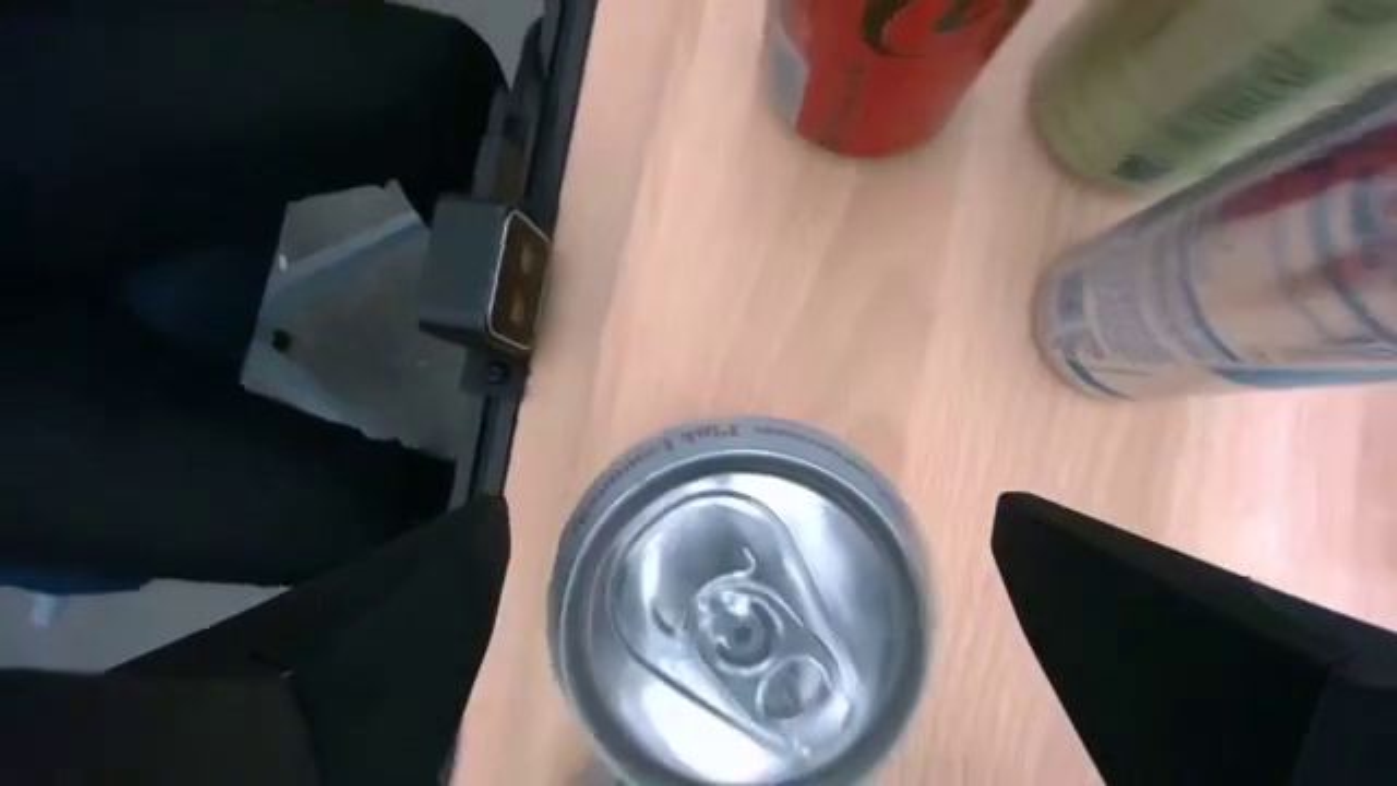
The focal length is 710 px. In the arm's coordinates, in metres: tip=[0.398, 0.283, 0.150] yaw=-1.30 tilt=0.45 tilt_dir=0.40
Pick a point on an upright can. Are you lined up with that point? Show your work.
Upright can: at (741, 623)
Spot straight below the gripper: (760, 517)
Gap right in the picture ≈ -0.003 m
Gap up in the picture ≈ -0.015 m
Picture right, in the arm's axes = (cos(yaw), sin(yaw)) = (cos(-1.30), sin(-1.30)) = (0.267, -0.964)
Picture up, in the arm's axes = (-sin(yaw), cos(yaw)) = (0.964, 0.267)
Move = gap right * picture right + gap up * picture up = -0.003 * (0.267, -0.964) + (-0.015) * (0.964, 0.267) = (-0.015, -0.001) m
New position = tip + move = (0.398, 0.283) + (-0.015, -0.001) = (0.383, 0.282) m
Length of the move = sqrt((-0.015)^2 + (-0.001)^2) = 0.015 m
Lined up (within 0.02 m)? 0.015 < 0.02, so yes
